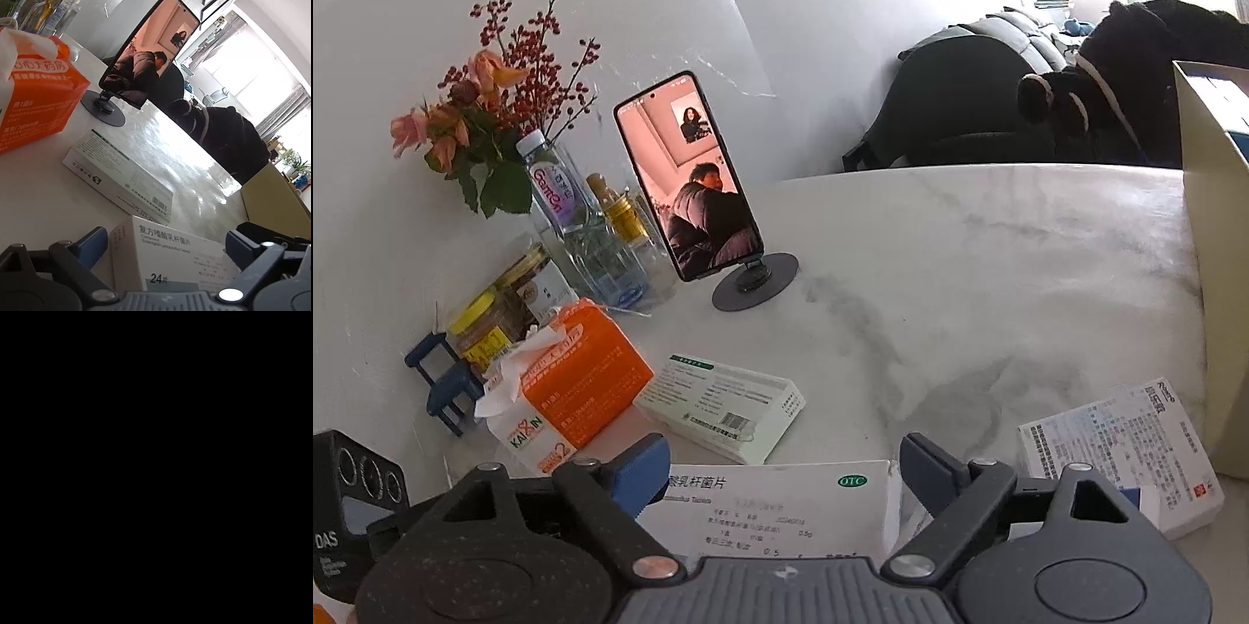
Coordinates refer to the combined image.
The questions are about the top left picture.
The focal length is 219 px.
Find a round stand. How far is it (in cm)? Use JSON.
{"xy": [103, 112], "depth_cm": 29.7}
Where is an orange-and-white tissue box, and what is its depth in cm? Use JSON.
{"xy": [5, 96], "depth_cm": 9.1}
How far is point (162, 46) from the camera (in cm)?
24.5
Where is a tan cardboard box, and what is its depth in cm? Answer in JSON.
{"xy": [277, 205], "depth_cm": 39.5}
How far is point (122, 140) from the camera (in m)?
0.288
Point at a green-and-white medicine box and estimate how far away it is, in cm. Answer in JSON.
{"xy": [119, 181], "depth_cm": 18.7}
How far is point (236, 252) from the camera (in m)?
0.113
